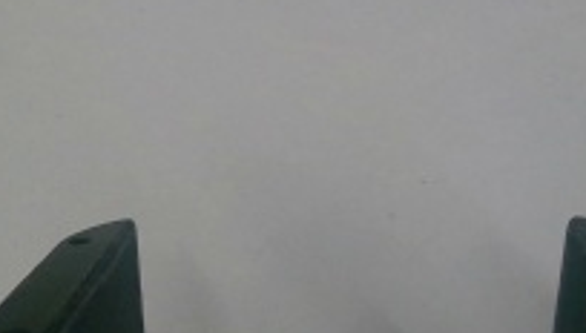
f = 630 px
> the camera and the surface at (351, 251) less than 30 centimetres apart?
Yep.
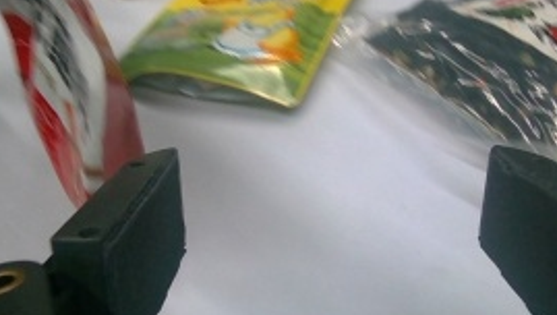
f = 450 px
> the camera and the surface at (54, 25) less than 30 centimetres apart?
Yep.
